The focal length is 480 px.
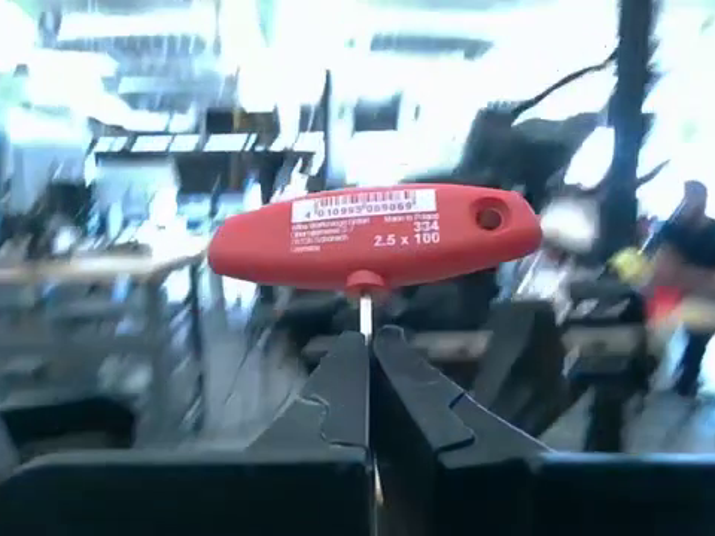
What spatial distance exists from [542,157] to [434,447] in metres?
0.274

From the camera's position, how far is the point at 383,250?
0.112m

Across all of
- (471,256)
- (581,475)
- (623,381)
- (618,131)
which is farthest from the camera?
(618,131)

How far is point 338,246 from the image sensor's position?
0.113 m

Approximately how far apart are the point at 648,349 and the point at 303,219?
0.638 feet

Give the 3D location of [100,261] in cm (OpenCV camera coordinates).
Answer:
(-109.3, -2.9, 197.2)

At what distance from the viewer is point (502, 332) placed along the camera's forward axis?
224mm

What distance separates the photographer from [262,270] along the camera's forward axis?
0.379ft

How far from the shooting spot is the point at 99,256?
6.760ft

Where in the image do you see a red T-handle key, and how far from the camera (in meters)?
(374,235), 0.114 meters

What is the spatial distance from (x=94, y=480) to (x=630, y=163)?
647mm

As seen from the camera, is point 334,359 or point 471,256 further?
point 471,256

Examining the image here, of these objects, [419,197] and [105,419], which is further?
[105,419]

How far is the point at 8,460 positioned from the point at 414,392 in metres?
0.317

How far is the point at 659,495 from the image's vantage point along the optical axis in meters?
0.037

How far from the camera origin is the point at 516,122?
12.12 inches

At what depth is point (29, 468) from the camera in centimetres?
3.3

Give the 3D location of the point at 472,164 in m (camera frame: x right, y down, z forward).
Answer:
(0.069, -0.063, 0.299)
